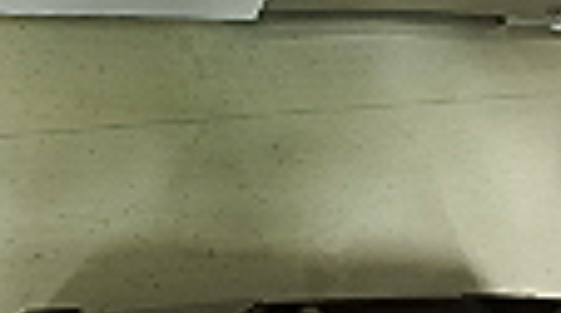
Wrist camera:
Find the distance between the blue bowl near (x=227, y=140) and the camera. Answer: No blue bowl visible
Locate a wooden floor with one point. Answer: Not found
Give a pixel on the pale speckled floor, and its distance along the optical axis in cm. Answer: (x=240, y=161), 64.1 cm
how far is it the point at (x=459, y=270) to the point at (x=484, y=305) Answer: 32.1 cm
